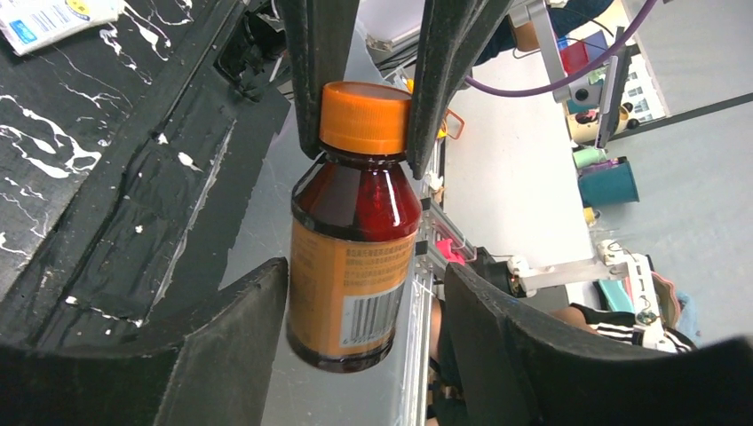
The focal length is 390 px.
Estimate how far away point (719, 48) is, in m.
2.363
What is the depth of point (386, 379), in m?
0.609
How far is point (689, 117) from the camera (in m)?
2.348
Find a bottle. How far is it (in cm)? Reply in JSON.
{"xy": [353, 203], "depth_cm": 11.4}
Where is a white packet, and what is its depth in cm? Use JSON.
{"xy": [37, 21], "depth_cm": 29.5}
